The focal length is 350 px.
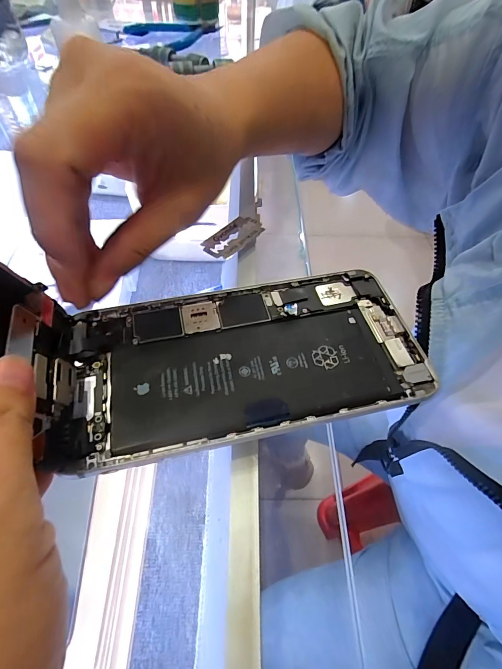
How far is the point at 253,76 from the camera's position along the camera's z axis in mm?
204

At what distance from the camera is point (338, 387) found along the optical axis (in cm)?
14.7

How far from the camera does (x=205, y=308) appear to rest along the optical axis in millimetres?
171

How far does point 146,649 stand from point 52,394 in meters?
0.308

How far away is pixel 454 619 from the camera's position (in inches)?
13.37

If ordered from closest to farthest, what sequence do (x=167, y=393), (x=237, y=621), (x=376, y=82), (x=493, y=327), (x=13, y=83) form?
1. (x=237, y=621)
2. (x=167, y=393)
3. (x=493, y=327)
4. (x=376, y=82)
5. (x=13, y=83)

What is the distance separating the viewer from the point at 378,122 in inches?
10.64

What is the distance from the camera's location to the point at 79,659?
0.242 metres

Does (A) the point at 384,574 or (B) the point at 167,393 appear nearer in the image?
(B) the point at 167,393

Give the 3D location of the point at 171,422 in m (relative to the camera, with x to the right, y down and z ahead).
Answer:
(-0.031, 0.035, 0.137)

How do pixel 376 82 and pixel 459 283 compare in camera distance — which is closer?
pixel 459 283

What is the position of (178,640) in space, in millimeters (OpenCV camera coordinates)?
(-64, 269, 306)

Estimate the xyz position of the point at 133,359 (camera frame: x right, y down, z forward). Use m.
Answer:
(-0.051, 0.011, 0.153)

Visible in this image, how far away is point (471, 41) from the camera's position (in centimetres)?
22.0

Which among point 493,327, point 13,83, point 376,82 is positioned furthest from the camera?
point 13,83

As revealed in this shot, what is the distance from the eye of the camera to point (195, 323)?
0.166m

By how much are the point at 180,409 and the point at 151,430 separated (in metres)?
0.013

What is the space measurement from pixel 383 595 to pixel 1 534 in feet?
1.615

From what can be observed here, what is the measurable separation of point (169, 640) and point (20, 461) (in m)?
0.330

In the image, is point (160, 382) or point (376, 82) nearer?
point (160, 382)

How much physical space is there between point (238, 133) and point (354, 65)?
0.155m

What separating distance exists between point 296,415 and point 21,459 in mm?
93

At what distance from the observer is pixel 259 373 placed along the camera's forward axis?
0.150 m
